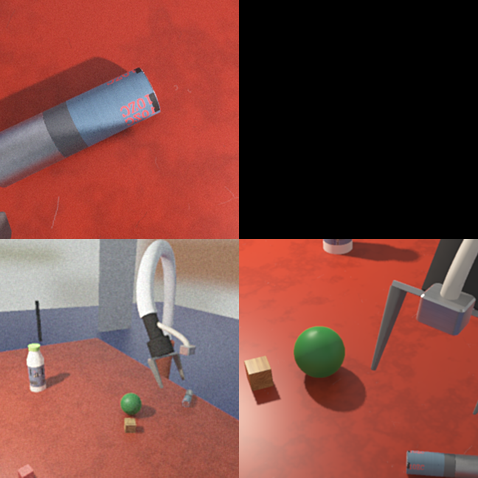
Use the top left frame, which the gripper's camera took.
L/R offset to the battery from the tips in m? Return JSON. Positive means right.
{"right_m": -0.044}
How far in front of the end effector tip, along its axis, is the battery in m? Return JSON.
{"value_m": 0.045}
